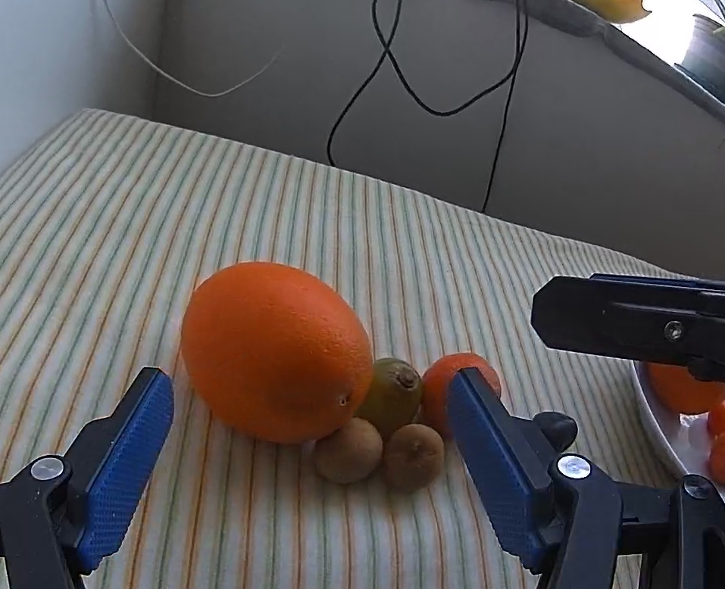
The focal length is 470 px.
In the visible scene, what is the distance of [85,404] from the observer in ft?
0.496

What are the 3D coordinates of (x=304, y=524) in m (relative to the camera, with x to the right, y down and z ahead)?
(-0.019, 0.084, 0.153)

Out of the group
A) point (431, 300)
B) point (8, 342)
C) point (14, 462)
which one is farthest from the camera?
point (431, 300)

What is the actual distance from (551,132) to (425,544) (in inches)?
19.73

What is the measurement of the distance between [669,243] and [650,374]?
51.2 cm

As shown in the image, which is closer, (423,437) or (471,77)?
(423,437)

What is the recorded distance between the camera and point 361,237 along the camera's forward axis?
28.3cm

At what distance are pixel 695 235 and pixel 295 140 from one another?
65.2cm

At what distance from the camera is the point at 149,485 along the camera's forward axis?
5.55 inches

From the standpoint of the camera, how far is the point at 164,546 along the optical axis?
0.421ft

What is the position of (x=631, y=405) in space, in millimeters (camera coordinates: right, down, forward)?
(173, 73, 256)

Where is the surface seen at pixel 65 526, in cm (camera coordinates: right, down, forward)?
(-4.9, 4.2, 6.1)

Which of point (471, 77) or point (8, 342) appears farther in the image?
point (471, 77)

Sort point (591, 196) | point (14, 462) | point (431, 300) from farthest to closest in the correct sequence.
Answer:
1. point (591, 196)
2. point (431, 300)
3. point (14, 462)

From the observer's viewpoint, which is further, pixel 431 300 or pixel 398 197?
pixel 398 197

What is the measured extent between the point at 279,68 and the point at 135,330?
370 millimetres

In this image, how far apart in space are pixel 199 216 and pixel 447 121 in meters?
0.353

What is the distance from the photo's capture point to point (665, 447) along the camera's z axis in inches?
7.65

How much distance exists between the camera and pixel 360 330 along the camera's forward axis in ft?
0.539

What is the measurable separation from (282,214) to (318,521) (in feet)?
0.587

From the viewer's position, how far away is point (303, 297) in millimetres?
153

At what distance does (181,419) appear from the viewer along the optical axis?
0.165 metres

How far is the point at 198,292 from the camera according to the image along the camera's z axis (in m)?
0.159
